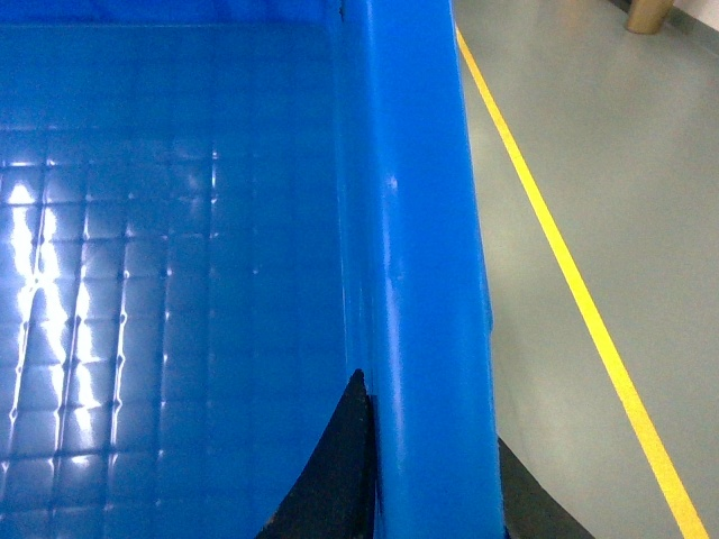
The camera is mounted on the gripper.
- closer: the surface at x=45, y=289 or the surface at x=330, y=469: the surface at x=330, y=469
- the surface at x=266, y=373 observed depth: 0.215 m
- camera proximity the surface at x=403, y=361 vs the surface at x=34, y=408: the surface at x=403, y=361
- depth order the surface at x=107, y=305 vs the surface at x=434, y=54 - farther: the surface at x=107, y=305
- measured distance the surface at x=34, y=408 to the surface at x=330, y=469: 0.214 m
